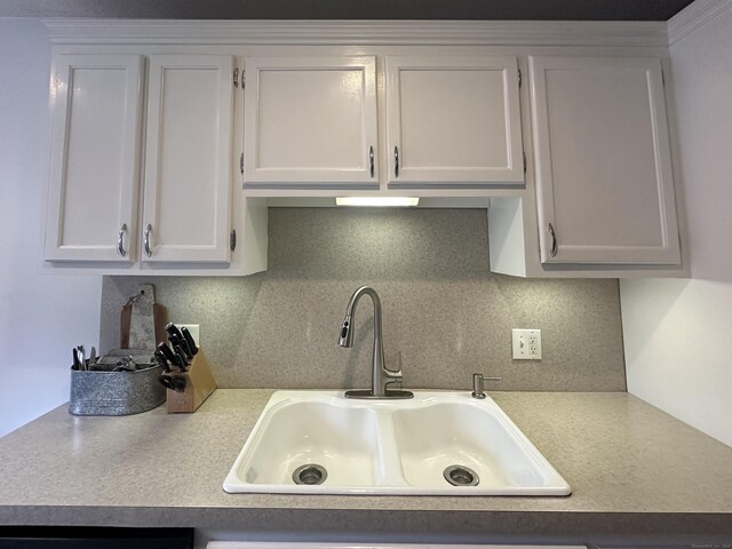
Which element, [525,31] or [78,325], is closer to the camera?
[525,31]

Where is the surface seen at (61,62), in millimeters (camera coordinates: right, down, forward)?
(-1062, -739, 1100)

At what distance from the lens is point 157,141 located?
3.55 ft

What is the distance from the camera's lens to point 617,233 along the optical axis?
105cm

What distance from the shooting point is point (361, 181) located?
1066 millimetres

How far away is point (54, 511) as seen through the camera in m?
0.66

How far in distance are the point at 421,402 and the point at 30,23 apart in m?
2.35

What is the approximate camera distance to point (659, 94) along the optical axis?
1.09 m

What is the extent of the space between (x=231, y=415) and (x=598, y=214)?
142 cm

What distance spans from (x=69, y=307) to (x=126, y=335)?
30 cm

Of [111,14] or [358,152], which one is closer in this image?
[358,152]

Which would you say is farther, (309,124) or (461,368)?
(461,368)

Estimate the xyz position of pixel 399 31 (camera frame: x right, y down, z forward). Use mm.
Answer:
(118, -848, 1101)

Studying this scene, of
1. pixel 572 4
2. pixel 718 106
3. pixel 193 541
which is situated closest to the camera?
pixel 193 541

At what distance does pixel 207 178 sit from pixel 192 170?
0.19 feet

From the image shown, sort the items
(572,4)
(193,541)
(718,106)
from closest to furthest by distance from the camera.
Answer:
(193,541), (718,106), (572,4)

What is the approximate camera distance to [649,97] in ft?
3.58

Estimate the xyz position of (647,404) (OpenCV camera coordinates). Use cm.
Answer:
(107, 49, 119)

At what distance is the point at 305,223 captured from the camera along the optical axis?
53.9 inches

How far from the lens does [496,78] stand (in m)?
1.09

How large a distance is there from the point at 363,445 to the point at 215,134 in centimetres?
122

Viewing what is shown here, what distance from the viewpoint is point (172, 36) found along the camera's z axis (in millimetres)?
1111

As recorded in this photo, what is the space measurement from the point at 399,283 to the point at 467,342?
1.24ft
